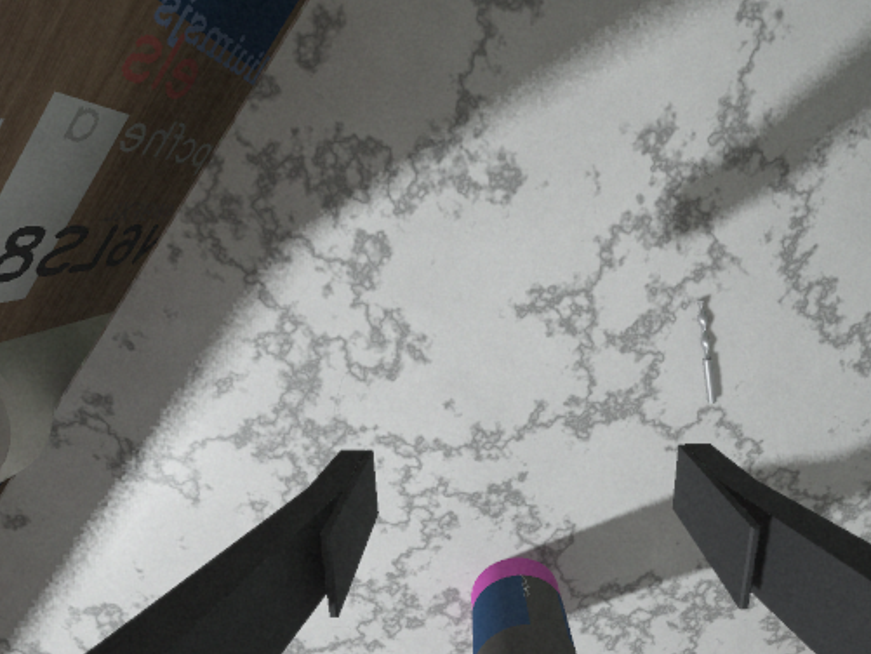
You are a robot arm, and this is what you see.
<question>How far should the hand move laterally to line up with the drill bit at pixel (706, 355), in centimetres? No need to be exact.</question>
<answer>right 10</answer>
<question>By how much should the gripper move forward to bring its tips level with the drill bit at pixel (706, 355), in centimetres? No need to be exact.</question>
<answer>12</answer>
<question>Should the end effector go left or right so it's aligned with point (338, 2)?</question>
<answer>left</answer>
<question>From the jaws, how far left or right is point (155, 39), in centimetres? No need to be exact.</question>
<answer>left 14</answer>
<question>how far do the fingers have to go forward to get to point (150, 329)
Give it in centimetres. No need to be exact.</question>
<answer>11</answer>
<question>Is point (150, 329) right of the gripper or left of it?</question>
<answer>left</answer>
